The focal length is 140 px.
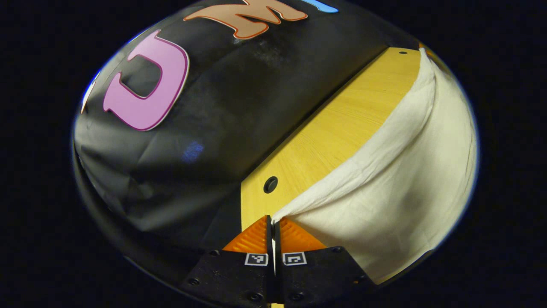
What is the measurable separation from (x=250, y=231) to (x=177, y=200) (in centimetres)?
38.7

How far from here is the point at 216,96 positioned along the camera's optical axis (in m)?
0.26

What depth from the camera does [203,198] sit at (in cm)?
38.3

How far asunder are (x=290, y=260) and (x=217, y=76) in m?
0.36

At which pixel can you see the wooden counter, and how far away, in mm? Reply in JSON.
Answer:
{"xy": [342, 124], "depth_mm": 281}

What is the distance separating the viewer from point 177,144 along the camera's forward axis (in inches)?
11.05

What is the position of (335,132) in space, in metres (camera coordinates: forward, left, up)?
(0.284, -0.139, 0.063)

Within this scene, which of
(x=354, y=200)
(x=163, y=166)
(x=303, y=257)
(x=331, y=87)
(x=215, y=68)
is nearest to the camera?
(x=303, y=257)

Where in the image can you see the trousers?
(397, 179)

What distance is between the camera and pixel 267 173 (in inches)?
14.85

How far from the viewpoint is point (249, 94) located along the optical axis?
0.29 m

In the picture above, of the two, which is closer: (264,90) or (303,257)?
(303,257)

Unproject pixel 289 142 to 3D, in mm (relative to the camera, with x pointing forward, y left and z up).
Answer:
(391, -47, 49)

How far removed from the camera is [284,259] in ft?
0.20

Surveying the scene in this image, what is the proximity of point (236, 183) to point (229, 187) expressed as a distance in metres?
0.03

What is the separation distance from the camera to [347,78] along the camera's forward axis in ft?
1.14

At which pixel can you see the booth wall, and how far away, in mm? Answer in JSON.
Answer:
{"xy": [239, 107], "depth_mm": 299}

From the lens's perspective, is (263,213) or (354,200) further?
(263,213)

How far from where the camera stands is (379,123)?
198 millimetres

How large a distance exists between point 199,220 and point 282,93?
0.54 metres
